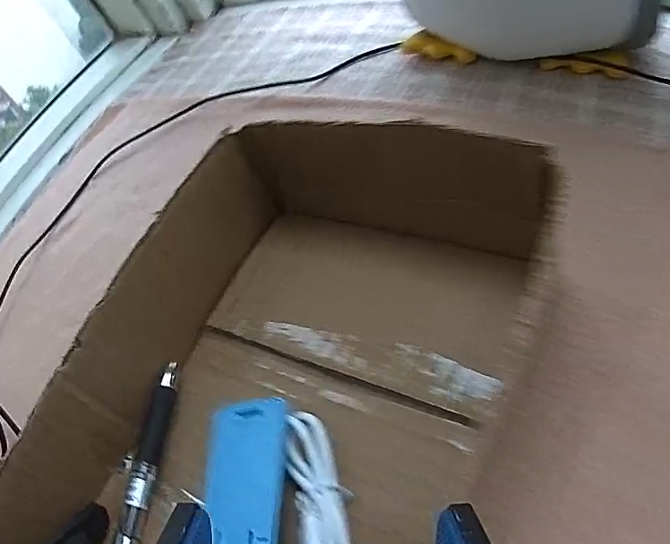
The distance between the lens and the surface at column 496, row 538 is 7.0 in.
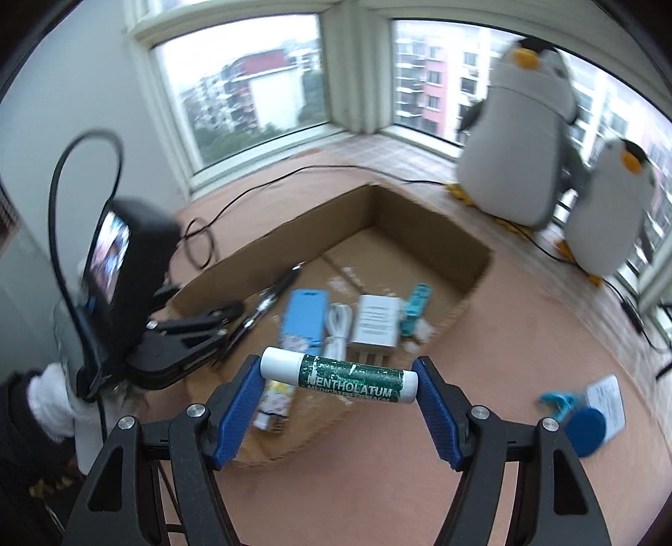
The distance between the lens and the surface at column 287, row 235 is 10.1 in.
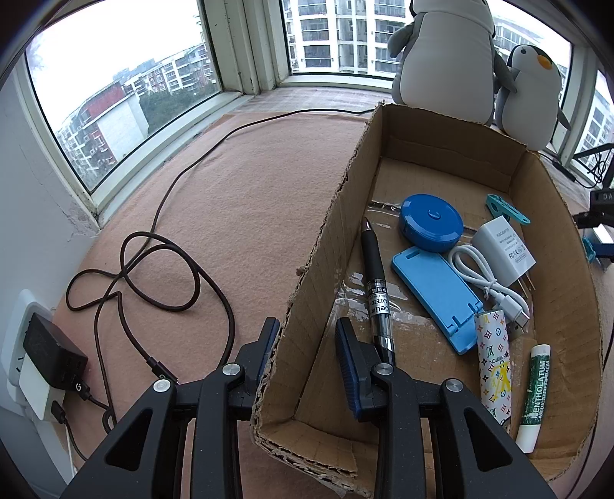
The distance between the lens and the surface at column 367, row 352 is 3.6 in.
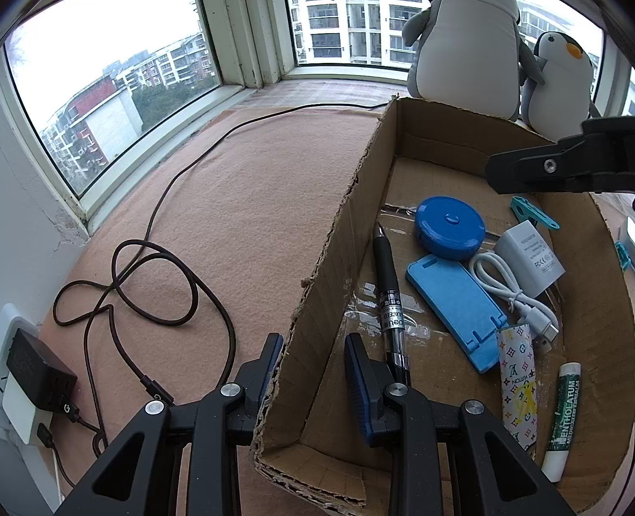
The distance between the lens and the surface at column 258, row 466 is 2.1 in.
